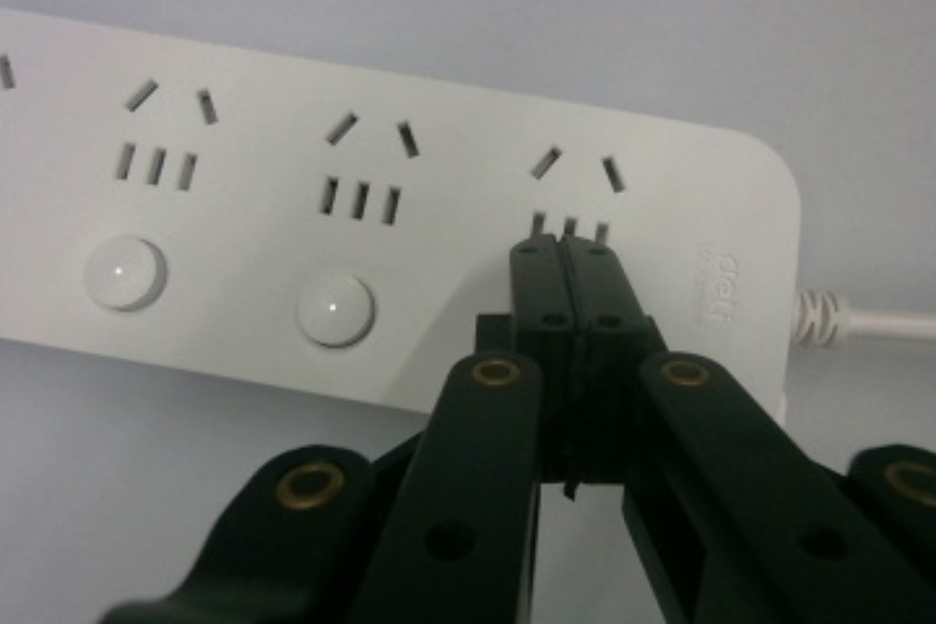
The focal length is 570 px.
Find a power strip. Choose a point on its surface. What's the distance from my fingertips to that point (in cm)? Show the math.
Where the fingertips would meet: pixel (570, 322), depth ≈ 11.2 cm
Power strip: pixel (250, 214), depth ≈ 11.3 cm
Ahead = object depth - fingertip depth = 11.3 - 11.2 = 0.1 cm
Right of the fingertips ≈ -6.4 cm
Down from the fingertips ≈ -2.2 cm
Total distance = √(ahead² + right² + down²) = √(0.1² + (-6.4)² + (-2.2)²) = 6.8 cm
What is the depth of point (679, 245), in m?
0.113
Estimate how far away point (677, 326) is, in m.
0.111
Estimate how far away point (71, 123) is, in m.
0.115
